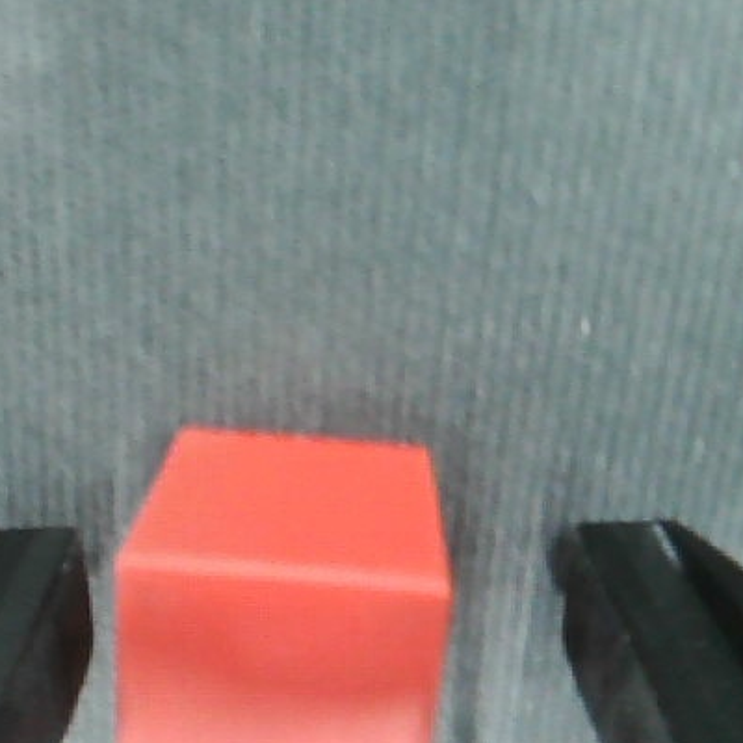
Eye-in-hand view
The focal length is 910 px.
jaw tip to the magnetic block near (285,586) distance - 32 mm
